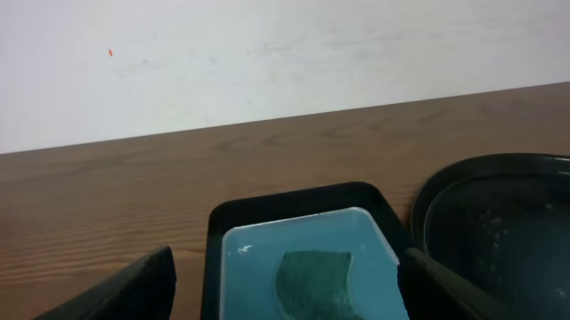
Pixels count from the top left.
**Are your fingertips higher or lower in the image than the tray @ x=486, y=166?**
The fingertips are lower in the image.

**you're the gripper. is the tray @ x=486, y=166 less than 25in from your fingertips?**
yep

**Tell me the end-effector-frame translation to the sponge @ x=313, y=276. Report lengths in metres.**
You'd move 0.024m to the right, 0.121m down and 0.103m forward.

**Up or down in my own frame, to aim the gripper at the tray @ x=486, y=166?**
For pointing at the tray @ x=486, y=166, the required vertical shift in the gripper's own frame is down.

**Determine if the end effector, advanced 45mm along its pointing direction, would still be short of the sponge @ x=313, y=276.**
yep

